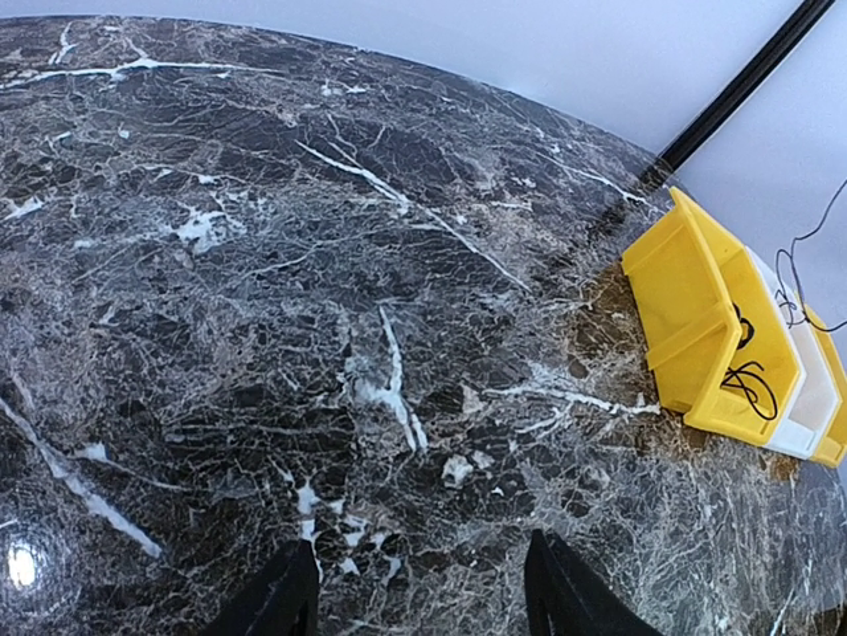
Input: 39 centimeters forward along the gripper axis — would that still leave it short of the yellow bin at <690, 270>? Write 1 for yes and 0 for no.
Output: 0
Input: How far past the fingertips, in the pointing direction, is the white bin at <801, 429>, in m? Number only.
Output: 0.167
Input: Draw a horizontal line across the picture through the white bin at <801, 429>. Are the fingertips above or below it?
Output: below
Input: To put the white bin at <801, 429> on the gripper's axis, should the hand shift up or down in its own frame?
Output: down
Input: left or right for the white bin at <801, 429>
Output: right
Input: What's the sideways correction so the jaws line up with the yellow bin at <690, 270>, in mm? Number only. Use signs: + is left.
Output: -193
